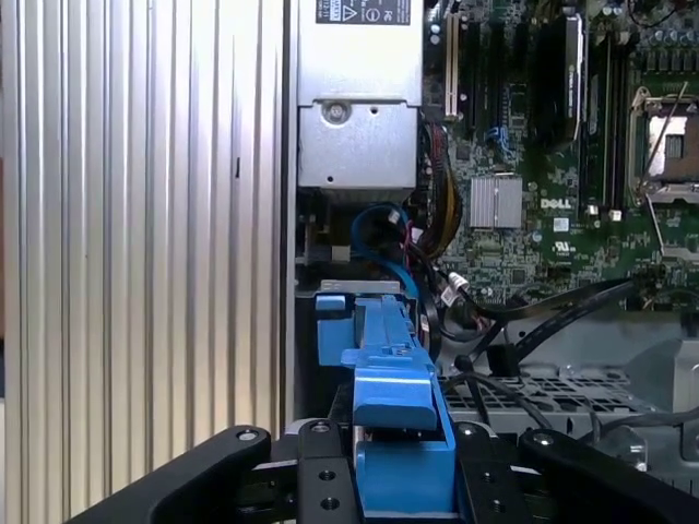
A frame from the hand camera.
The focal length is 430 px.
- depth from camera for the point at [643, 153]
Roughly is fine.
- 37cm
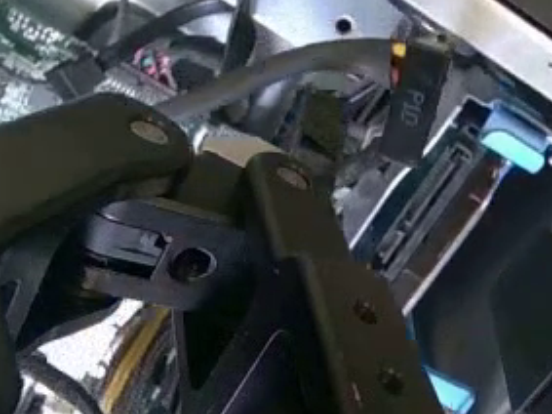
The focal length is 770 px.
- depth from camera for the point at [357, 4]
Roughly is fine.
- 23cm
